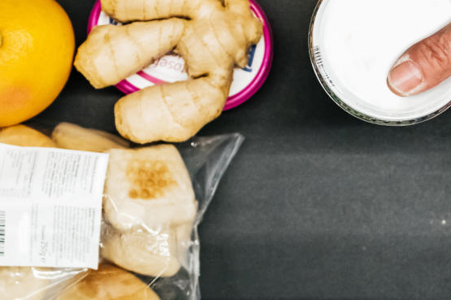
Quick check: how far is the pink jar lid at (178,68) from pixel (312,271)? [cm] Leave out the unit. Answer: 17.3
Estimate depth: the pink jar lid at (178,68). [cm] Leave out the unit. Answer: 67.4
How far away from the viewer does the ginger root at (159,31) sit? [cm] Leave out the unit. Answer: 65.3
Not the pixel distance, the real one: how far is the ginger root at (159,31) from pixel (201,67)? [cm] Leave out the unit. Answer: 3.8
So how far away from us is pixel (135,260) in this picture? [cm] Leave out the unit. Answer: 66.0
